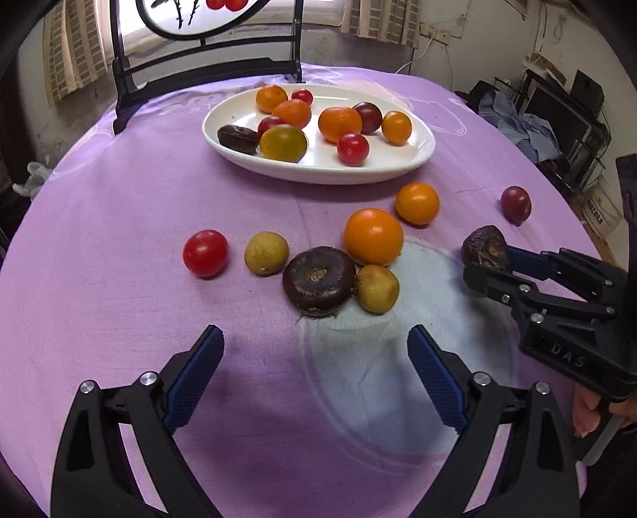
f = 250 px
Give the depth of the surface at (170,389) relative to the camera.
6.5 cm

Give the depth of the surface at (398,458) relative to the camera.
9.4 cm

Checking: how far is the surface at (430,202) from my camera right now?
17.1 cm

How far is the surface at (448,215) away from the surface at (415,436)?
18.5 cm

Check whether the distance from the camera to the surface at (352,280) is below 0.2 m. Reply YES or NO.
YES

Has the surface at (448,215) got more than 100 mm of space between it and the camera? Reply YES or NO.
YES

